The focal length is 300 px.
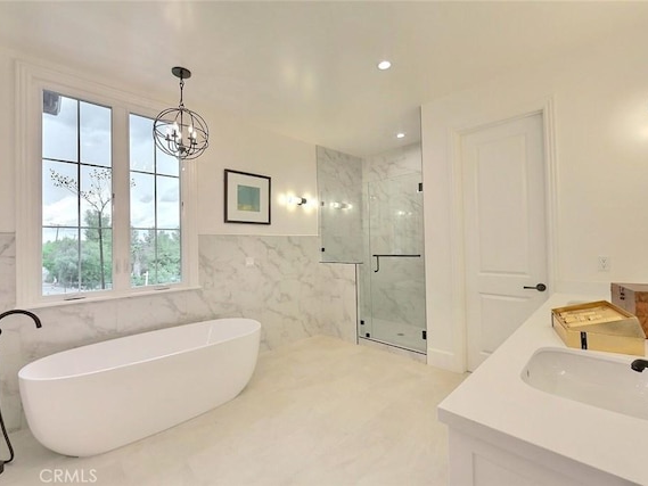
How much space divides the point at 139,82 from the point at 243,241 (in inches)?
69.4

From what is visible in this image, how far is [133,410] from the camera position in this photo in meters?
1.98

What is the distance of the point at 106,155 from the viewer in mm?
2661

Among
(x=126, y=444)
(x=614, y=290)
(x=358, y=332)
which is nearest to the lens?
(x=614, y=290)

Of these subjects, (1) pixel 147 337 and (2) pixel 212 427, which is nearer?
(2) pixel 212 427

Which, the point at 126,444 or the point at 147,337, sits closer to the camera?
the point at 126,444

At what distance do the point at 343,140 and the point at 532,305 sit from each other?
2930mm

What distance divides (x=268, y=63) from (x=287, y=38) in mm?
340

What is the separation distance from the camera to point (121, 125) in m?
2.72

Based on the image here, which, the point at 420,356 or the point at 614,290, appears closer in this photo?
the point at 614,290

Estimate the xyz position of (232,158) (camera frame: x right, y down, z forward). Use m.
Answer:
(-1.02, -0.95, 3.42)

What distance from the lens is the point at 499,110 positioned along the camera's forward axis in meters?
2.64

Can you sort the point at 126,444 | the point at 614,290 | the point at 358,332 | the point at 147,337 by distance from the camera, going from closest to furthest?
the point at 614,290, the point at 126,444, the point at 147,337, the point at 358,332

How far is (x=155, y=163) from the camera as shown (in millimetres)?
2951

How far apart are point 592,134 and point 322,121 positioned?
7.99 ft

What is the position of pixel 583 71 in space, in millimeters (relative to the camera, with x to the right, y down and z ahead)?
(1919, -1271, 2245)

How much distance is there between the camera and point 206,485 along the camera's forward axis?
5.41 feet

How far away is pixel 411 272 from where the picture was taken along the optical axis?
12.9ft

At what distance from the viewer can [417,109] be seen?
3.24m

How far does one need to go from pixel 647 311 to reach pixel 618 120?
158cm

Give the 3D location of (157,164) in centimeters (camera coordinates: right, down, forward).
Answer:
(-161, -76, 296)

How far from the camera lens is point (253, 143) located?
361 centimetres

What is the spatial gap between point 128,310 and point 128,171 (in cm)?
124
